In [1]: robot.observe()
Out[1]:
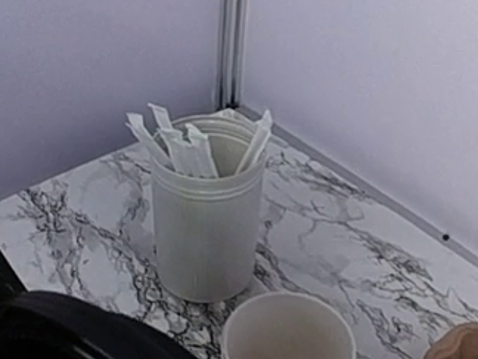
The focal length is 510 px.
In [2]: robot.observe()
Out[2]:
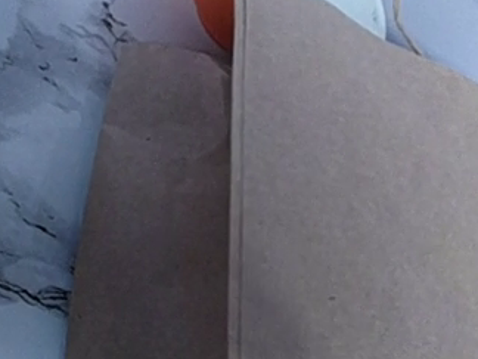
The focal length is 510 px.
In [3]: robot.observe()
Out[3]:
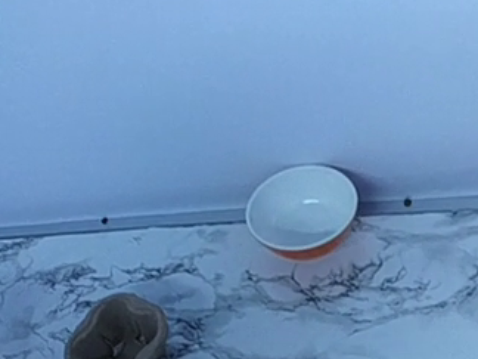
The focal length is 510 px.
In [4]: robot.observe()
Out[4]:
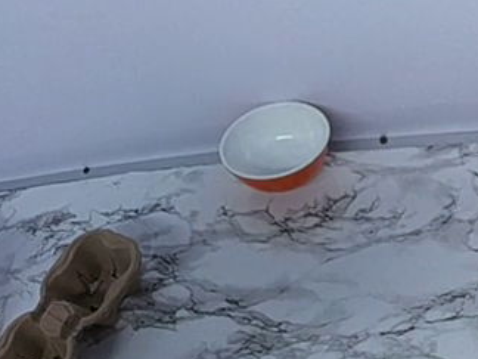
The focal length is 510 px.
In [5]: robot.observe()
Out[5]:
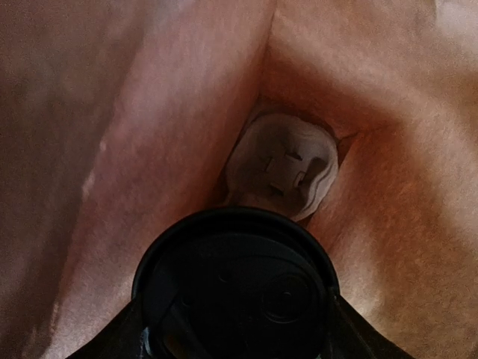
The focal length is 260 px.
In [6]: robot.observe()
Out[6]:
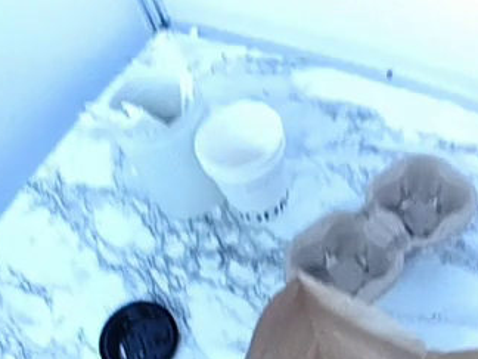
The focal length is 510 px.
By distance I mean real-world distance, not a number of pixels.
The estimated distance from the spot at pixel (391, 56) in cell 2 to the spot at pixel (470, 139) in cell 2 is 46 millimeters.
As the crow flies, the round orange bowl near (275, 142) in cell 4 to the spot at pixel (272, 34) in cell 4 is 123 millimeters.
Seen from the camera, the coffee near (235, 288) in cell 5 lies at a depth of 84 millimeters.
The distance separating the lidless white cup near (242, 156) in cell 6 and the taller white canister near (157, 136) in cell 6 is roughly 87 millimeters.
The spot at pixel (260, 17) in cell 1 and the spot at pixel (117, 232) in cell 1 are 406 millimeters apart.
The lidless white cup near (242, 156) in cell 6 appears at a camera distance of 500 millimeters.
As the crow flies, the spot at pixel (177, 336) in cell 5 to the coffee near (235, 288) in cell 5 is 27 millimeters.
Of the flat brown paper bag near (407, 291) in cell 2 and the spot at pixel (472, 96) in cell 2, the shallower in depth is the flat brown paper bag near (407, 291) in cell 2.
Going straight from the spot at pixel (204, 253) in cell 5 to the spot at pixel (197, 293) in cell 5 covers 14 millimeters.
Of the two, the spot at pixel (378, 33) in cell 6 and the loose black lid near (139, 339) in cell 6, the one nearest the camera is the loose black lid near (139, 339) in cell 6.
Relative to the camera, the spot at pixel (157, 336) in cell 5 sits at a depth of 75 millimeters.
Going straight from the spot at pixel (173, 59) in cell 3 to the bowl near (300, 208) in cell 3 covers 212 millimeters.
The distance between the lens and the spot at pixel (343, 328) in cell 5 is 69 millimeters.
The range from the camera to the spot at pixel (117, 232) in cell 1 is 580 millimeters.
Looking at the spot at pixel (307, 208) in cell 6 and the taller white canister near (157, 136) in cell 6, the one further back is the spot at pixel (307, 208) in cell 6.
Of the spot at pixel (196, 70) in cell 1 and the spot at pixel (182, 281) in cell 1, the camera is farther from the spot at pixel (196, 70) in cell 1.
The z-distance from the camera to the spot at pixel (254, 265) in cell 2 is 110 millimeters.
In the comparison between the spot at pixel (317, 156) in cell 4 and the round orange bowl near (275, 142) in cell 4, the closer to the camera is the spot at pixel (317, 156) in cell 4.
